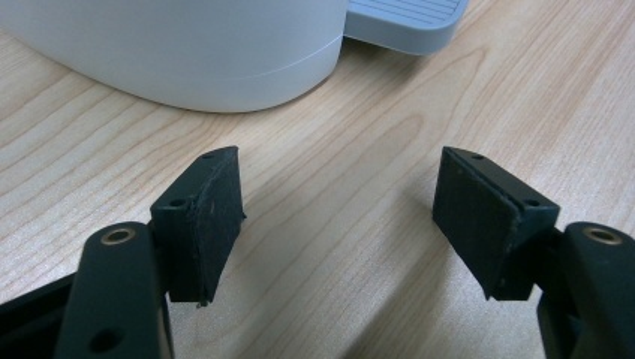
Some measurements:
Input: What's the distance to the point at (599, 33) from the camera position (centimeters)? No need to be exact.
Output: Approximately 14 cm
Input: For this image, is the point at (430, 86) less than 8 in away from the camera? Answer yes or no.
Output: Yes
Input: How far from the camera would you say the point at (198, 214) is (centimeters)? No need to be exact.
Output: Approximately 7 cm
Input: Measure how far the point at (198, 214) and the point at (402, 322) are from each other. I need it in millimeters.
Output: Approximately 64 mm
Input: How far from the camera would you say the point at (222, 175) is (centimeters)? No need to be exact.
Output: Approximately 8 cm
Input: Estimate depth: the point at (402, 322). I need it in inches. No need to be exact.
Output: Approximately 4 in
